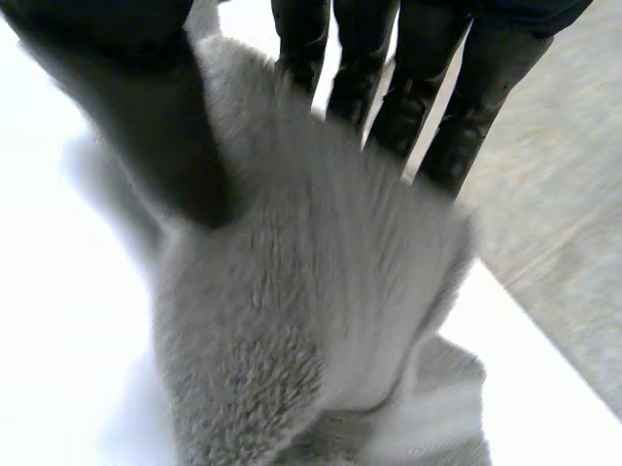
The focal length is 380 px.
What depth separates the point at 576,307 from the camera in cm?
54.7

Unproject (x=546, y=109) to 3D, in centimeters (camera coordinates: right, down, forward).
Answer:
(39.7, -20.1, 63.0)

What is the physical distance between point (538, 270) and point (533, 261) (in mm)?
16

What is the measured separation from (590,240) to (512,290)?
132 mm

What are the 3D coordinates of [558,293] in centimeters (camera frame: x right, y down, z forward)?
(37.5, 9.6, 56.8)

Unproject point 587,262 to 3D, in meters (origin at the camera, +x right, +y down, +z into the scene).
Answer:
(0.405, 0.047, 0.548)

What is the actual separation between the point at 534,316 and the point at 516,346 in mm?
111

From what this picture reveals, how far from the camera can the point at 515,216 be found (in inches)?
25.06

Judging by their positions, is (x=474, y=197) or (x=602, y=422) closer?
(x=602, y=422)

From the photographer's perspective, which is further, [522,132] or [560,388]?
[522,132]

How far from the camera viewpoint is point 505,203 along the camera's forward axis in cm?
65.3

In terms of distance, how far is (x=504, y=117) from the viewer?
0.68 m

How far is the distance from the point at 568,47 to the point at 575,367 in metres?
0.51

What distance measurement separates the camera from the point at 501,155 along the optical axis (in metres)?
0.68

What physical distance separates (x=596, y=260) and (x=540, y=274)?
7.4 cm

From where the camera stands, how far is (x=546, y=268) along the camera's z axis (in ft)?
1.92

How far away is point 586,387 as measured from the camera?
50.7 centimetres

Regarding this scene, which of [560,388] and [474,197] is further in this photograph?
[474,197]

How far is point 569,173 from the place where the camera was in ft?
1.93

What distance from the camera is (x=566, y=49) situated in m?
0.63

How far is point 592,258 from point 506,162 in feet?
0.68
